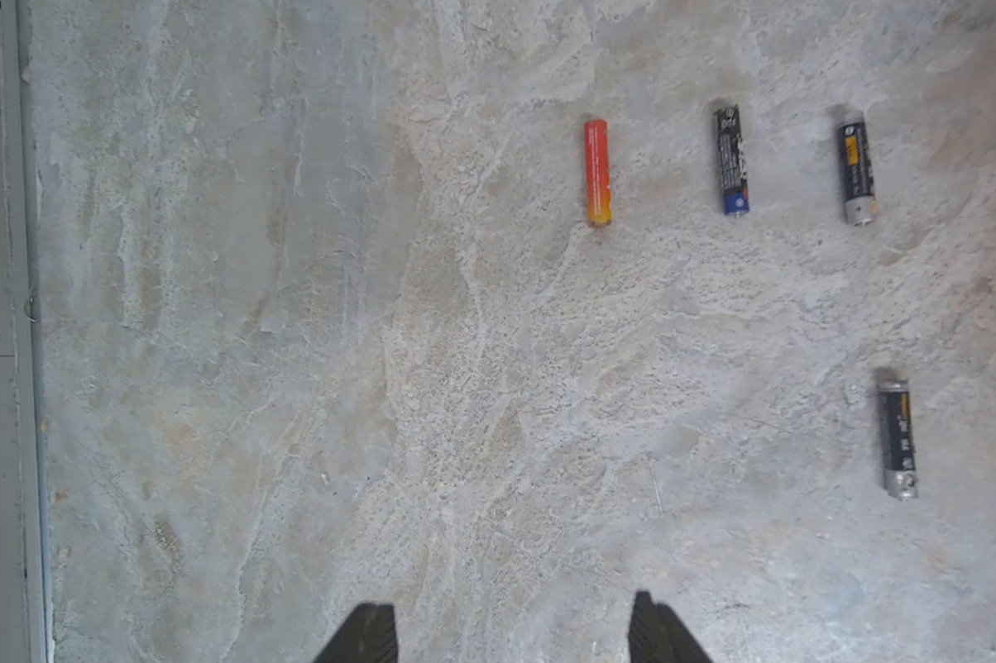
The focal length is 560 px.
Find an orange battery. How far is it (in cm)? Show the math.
Pixel: (600, 199)
Edges: (595, 120), (600, 226)
Span in pixels = sqrt((600 - 595)^2 + (226 - 120)^2) = 106 px
Physical span: about 4.3 cm
Depth = focal length * physical span / span in pixels = 560 * 4.3 / 106 = 22.7 cm
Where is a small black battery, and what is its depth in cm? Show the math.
Pixel: (727, 116)
Edges: (726, 107), (737, 215)
Span in pixels = sqrt((737 - 726)^2 + (215 - 107)^2) = 109 px
Physical span: about 4.2 cm
Depth = focal length * physical span / span in pixels = 560 * 4.2 / 109 = 21.6 cm
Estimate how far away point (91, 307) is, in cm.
30.0
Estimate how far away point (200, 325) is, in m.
0.285
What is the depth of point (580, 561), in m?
0.241
